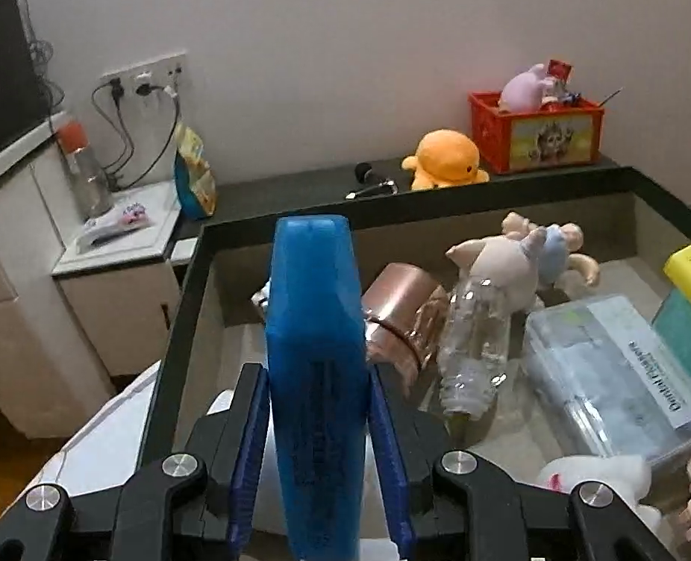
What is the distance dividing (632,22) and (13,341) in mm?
1900

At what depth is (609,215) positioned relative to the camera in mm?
258

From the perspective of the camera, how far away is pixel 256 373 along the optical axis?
11.2 cm

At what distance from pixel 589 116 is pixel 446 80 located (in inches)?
15.69

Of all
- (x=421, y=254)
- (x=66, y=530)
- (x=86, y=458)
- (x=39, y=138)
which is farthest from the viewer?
(x=39, y=138)

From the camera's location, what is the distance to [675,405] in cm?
13.7

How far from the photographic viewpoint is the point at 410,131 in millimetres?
1210

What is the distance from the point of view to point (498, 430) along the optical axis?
180 mm

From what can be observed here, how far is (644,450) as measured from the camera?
0.13m

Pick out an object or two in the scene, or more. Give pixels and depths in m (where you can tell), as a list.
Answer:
- dark open box (189, 306): 0.199 m
- clear plastic case (623, 372)
- clear bottle (474, 335)
- blue highlighter (317, 365): 0.102 m

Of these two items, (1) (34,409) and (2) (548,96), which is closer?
(1) (34,409)

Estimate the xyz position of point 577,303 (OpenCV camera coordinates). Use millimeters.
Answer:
(105, 11, 190)

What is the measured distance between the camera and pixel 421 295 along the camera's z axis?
0.20 m

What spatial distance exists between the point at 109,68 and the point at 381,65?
0.72 meters

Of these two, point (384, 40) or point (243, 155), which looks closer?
point (384, 40)

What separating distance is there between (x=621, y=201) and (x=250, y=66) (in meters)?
1.03

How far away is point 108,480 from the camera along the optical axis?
6.94 inches

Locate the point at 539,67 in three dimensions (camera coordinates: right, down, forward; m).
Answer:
(0.502, -0.529, 1.001)
